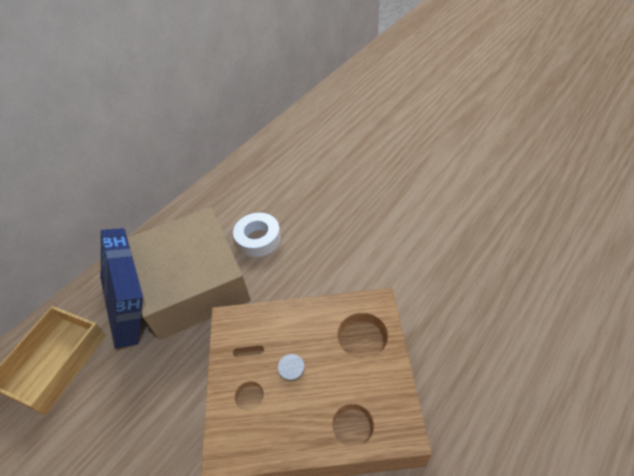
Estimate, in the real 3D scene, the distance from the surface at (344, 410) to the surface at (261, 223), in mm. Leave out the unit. 266
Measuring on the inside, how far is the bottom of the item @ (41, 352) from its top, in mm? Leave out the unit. 25
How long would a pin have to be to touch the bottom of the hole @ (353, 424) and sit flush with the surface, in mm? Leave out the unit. 15
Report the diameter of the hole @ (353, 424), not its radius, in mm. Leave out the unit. 36
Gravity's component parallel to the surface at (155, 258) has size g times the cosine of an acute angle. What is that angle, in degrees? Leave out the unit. 90
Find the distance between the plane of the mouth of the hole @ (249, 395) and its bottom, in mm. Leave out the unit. 11
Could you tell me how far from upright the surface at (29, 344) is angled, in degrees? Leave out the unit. 0
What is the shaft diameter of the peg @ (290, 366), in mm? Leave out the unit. 25
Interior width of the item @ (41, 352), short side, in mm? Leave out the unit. 59
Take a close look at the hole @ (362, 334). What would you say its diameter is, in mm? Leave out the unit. 50
